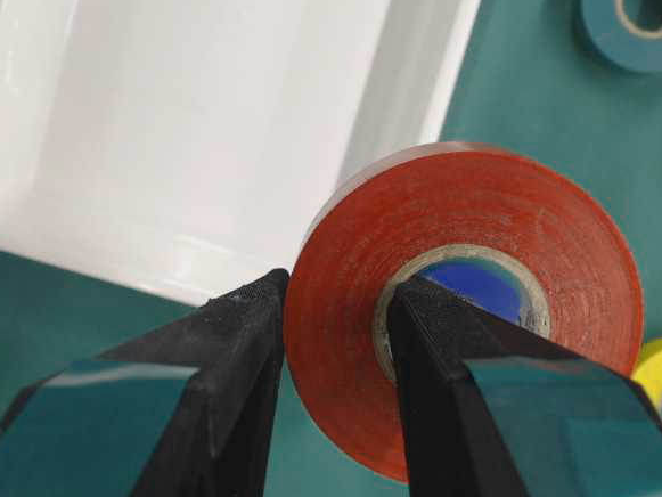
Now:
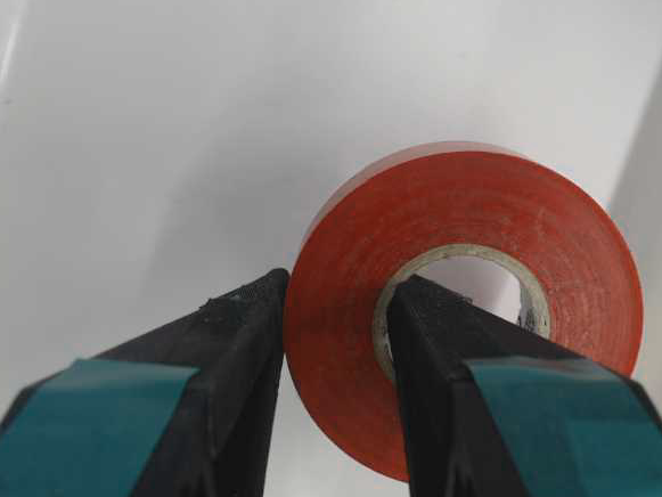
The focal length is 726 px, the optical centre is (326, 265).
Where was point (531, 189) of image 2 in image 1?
moved
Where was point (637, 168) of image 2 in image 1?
out of view
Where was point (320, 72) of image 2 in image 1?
out of view
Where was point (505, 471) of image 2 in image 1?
on the gripper
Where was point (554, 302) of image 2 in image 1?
moved
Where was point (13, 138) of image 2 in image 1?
out of view
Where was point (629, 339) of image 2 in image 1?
moved
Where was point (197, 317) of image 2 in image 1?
on the gripper
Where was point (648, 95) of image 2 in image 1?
out of view
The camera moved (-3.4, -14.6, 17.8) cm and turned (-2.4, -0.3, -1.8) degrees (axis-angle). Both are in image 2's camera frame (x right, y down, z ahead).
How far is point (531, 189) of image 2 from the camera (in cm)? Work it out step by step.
In image 1: it moved, so can't triangulate
Depth ≈ 13.0 cm
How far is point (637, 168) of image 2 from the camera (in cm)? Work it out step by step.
In image 1: out of view, so can't triangulate
Depth ≈ 18.8 cm
